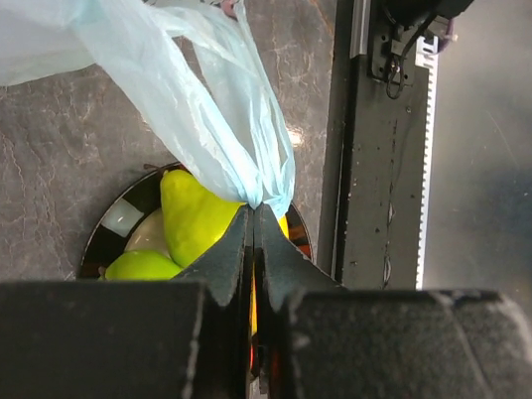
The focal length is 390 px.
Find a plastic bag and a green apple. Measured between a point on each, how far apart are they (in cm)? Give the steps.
Plastic bag: pixel (33, 6), depth ≈ 13.2 cm
Green apple: pixel (135, 264), depth ≈ 29.1 cm
Offset across the image ≈ 13.0 cm
Depth offset = 29.1 - 13.2 = 15.9 cm
Distance = √(offset across the image² + depth offset²) = √(13.0² + 15.9²) = 20.5 cm
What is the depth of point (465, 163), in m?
0.537
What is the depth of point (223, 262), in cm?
9.0
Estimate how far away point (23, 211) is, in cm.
31.9
